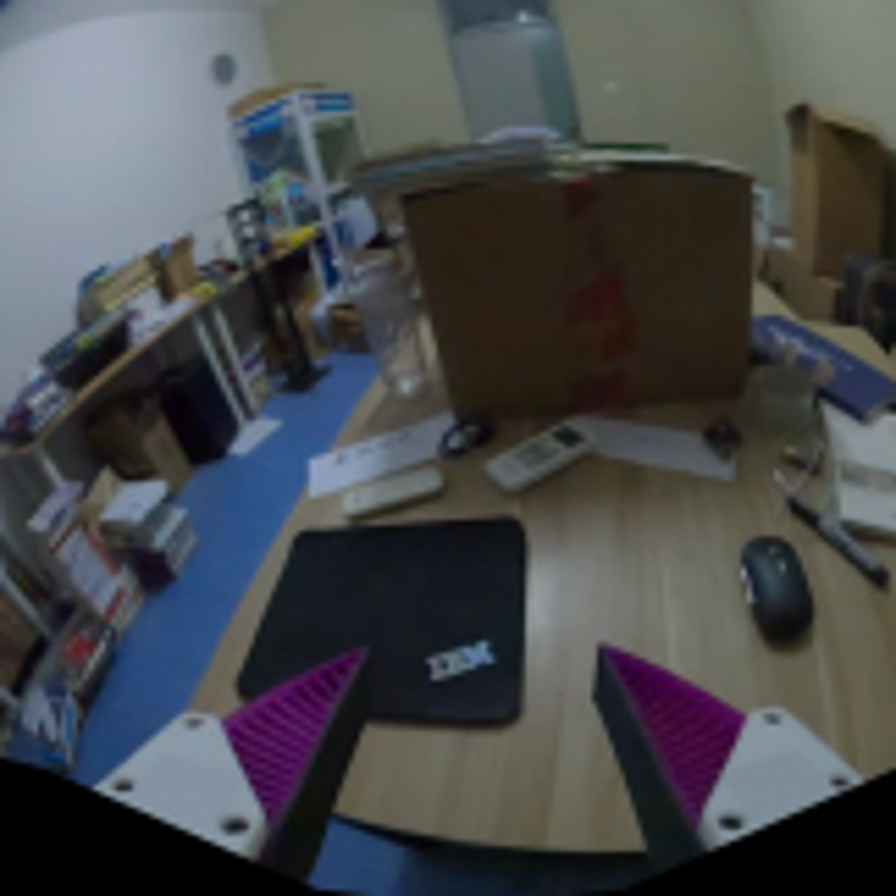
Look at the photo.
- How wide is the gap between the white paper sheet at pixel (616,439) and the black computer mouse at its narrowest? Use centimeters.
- 12cm
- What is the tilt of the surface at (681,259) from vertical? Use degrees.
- 1°
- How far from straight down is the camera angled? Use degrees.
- 55°
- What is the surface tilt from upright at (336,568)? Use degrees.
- 87°
